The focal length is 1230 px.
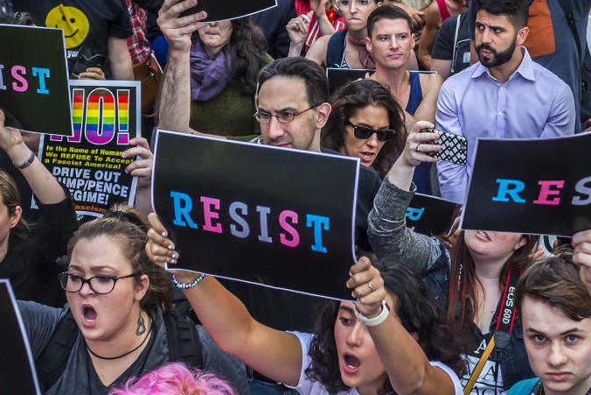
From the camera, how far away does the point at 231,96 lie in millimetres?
6223

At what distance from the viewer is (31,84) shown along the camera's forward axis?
4.88 meters

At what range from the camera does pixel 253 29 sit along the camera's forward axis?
20.6ft

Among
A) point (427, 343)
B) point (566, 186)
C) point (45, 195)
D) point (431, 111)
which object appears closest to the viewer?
point (566, 186)

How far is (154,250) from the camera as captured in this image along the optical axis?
140 inches

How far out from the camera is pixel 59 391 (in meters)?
3.80

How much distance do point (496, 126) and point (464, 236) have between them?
1.29 m

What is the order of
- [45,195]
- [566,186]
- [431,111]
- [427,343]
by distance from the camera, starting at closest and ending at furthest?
[566,186]
[427,343]
[45,195]
[431,111]

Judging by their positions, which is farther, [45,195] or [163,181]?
[45,195]

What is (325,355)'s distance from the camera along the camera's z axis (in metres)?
3.72

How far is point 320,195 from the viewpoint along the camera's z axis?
10.9 ft

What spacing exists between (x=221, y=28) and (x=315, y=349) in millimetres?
2757

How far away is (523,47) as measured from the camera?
18.5 ft

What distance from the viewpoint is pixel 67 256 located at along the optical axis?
4.49 m

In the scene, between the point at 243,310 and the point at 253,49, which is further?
the point at 253,49

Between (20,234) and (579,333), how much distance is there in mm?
2345

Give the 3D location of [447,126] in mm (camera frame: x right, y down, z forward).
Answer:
(701, -327, 5646)

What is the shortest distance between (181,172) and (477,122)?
242 cm

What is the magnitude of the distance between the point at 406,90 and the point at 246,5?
1.28m

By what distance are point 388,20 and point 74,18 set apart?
200 cm

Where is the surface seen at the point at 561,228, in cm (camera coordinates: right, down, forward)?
(71, 8, 326)

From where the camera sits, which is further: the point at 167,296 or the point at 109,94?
the point at 109,94

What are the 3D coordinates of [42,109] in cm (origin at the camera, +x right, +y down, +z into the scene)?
(-100, -35, 488)
